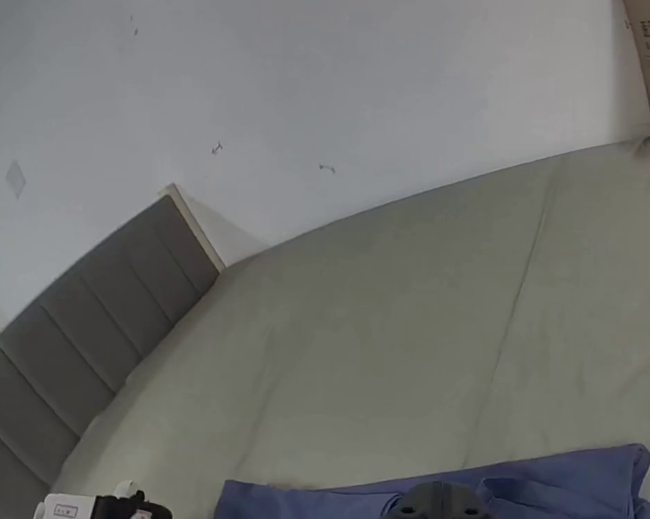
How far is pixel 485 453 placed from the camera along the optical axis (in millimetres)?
305

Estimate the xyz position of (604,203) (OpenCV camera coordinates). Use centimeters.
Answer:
(47.7, -11.7, 57.0)

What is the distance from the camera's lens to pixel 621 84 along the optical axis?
0.752 meters

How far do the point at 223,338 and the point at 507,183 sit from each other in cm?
74.8

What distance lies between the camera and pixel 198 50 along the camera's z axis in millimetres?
1157

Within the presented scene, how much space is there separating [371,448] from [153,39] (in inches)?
55.47

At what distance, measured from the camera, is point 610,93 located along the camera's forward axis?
776 millimetres

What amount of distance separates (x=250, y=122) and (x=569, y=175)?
3.053ft

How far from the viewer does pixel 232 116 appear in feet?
4.037

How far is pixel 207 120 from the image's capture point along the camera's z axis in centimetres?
127.0

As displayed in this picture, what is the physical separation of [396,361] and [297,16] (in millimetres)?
979

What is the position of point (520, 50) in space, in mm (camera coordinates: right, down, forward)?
(444, -547, 830)

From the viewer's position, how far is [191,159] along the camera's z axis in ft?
4.496

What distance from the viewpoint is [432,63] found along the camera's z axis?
0.936 meters

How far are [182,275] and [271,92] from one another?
2.167 ft

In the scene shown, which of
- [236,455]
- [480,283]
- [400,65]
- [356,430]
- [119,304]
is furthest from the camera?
[119,304]

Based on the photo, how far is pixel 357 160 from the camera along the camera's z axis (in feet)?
3.788

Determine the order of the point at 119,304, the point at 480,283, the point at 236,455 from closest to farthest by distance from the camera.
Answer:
the point at 236,455
the point at 480,283
the point at 119,304

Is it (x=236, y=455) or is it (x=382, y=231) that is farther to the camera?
(x=382, y=231)

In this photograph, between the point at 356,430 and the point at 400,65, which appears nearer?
the point at 356,430

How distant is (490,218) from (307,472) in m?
0.577

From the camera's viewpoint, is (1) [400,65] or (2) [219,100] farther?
(2) [219,100]

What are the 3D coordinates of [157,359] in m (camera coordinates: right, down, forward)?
(-0.476, 0.254, 1.033)
